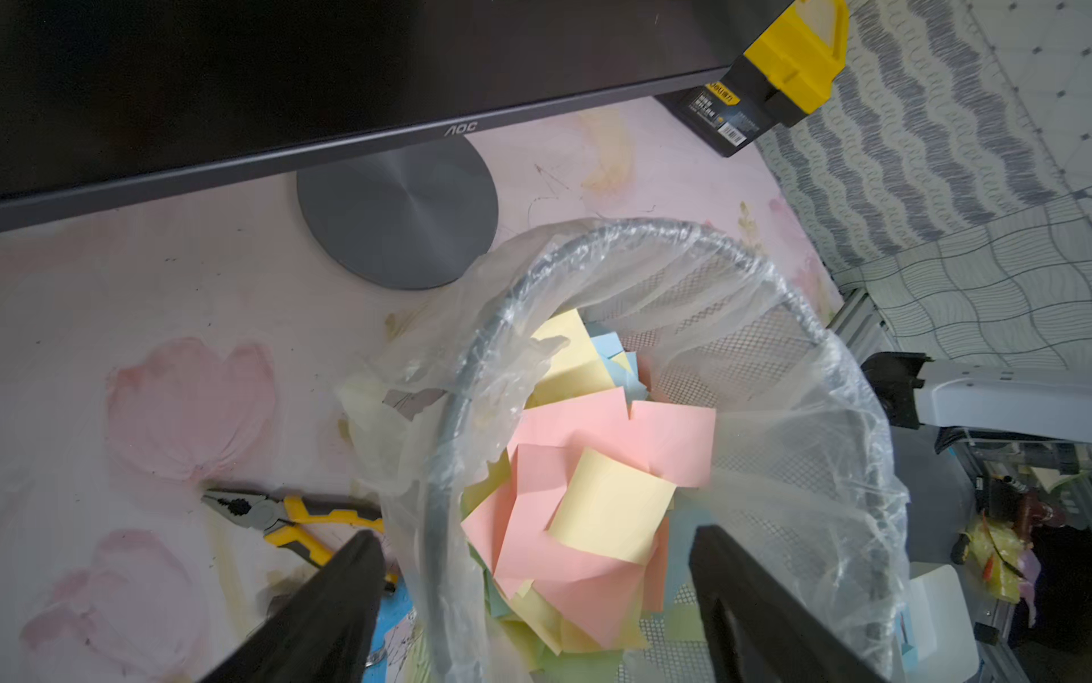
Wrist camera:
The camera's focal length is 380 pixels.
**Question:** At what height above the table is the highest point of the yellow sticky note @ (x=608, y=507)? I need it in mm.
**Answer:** 190

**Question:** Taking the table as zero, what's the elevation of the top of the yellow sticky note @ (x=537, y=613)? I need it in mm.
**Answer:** 158

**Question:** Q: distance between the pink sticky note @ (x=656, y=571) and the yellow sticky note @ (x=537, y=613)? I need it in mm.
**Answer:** 79

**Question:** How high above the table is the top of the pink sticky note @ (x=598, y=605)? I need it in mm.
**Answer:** 160

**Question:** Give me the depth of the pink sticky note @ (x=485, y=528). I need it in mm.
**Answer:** 214

